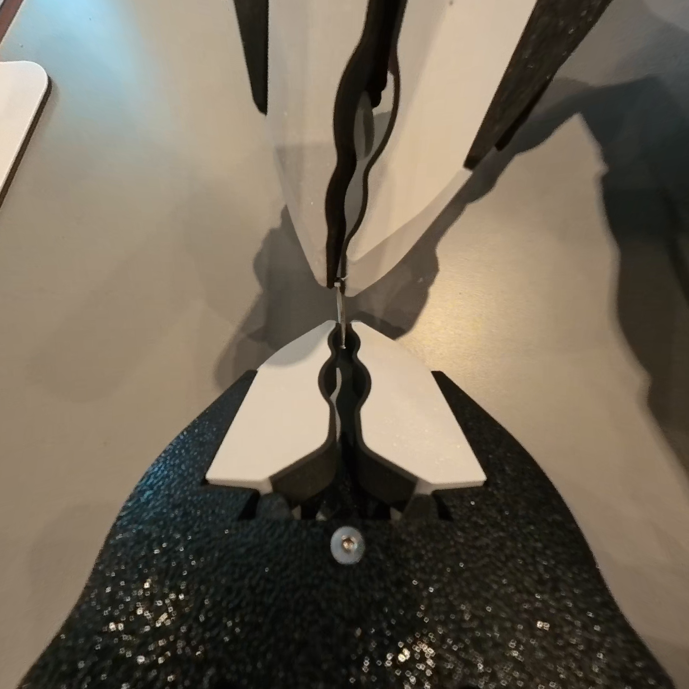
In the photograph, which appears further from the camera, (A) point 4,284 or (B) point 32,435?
(A) point 4,284

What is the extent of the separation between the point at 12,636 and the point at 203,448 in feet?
0.497

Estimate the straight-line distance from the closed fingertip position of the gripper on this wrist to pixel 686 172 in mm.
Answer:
202

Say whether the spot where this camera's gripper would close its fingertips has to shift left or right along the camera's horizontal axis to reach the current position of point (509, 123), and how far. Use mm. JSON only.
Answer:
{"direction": "right", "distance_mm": 38}

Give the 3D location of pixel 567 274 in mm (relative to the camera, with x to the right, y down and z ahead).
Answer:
(113, -35, 146)

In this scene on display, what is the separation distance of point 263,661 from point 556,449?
0.135 meters

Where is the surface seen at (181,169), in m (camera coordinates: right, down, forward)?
(-0.104, -0.111, 0.184)

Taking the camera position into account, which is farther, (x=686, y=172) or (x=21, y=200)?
(x=21, y=200)

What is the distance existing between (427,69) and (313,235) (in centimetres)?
5.1

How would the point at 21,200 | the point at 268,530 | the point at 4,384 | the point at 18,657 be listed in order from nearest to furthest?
1. the point at 268,530
2. the point at 18,657
3. the point at 4,384
4. the point at 21,200

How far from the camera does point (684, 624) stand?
0.106 meters

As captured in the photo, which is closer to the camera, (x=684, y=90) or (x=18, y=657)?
(x=18, y=657)

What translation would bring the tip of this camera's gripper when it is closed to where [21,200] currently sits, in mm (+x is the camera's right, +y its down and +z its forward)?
(-209, -84, 42)

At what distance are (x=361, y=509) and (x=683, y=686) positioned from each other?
0.124 meters

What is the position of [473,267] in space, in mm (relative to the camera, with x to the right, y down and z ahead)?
(68, -40, 152)

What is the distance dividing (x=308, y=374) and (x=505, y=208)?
0.147 m

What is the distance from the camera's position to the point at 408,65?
0.226ft

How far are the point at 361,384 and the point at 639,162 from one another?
0.663 feet

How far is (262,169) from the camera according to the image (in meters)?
0.179

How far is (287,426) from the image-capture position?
0.076m

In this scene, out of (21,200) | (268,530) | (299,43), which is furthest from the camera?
(21,200)

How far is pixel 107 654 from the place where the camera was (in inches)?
1.52

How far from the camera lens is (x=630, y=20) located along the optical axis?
188mm

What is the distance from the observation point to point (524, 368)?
13.6cm

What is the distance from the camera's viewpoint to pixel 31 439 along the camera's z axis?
144 millimetres

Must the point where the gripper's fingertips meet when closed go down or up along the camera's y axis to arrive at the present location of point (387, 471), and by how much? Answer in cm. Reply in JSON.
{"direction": "down", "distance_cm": 3.9}

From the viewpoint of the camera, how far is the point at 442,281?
0.494 feet
